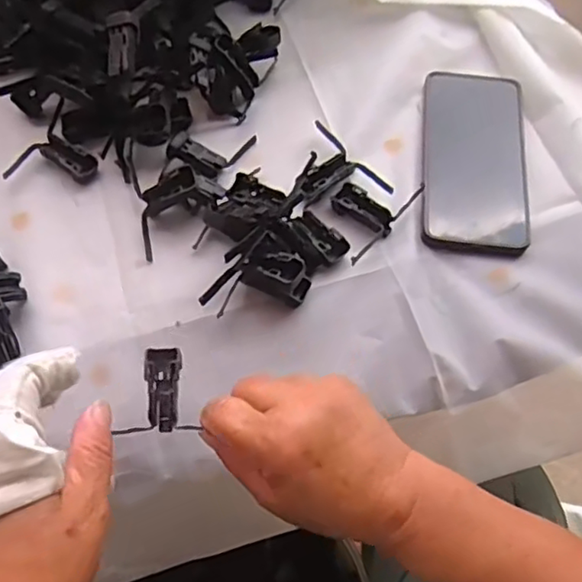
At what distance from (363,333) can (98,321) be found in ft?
0.583

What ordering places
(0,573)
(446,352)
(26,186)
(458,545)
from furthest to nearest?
(26,186) → (446,352) → (458,545) → (0,573)

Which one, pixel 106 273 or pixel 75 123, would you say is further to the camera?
pixel 75 123

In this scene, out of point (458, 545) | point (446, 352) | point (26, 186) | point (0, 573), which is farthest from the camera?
point (26, 186)

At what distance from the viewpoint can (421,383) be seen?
0.393 m

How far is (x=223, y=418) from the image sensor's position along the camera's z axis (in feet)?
0.994

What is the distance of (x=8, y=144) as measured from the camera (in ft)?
1.545

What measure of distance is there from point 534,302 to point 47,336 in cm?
33.1

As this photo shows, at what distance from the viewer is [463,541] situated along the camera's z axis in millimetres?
287

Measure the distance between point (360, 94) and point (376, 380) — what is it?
248 mm

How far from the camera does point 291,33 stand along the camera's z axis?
0.548 m

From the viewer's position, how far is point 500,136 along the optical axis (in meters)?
0.496

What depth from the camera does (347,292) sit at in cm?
42.6

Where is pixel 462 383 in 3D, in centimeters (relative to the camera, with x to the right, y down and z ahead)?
(11.3, 6.4, 39.7)

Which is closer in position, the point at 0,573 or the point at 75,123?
the point at 0,573

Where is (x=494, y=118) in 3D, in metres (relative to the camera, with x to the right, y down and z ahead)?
(0.158, -0.129, 0.500)

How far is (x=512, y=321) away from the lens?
42.0cm

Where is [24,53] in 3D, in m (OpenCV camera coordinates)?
(-0.207, -0.178, 0.490)

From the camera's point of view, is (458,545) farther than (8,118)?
No

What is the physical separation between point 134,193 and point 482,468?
31.3cm

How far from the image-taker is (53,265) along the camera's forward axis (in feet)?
1.368

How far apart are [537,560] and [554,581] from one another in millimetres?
12

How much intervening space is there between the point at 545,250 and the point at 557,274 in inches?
0.80
